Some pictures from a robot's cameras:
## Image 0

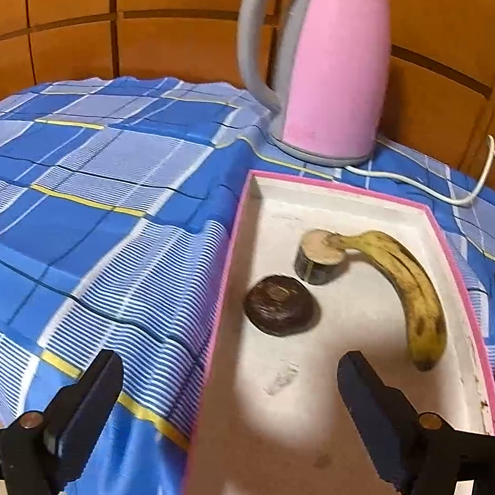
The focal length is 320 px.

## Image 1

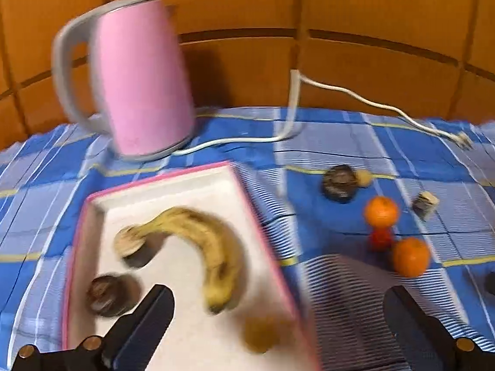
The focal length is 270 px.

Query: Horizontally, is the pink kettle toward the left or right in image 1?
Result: Left
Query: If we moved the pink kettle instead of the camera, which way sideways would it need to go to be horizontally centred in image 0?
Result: Left
